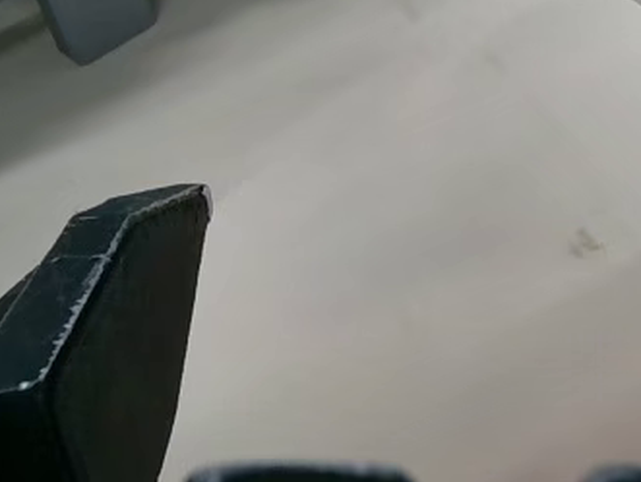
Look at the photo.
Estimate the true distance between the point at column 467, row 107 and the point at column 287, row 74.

7.5 cm

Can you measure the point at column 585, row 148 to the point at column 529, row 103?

3.0 cm

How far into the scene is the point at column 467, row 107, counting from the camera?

28.3 cm

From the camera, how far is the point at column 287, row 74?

30.7 cm

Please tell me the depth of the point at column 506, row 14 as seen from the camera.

31.5 cm

